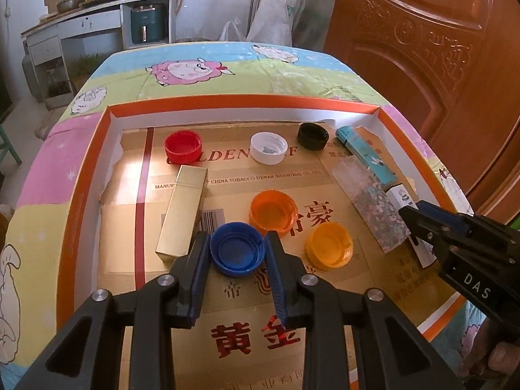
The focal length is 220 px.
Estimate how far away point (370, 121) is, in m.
0.230
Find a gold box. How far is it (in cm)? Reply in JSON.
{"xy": [183, 213], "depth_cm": 12.0}
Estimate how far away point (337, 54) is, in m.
0.758
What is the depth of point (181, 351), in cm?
8.9
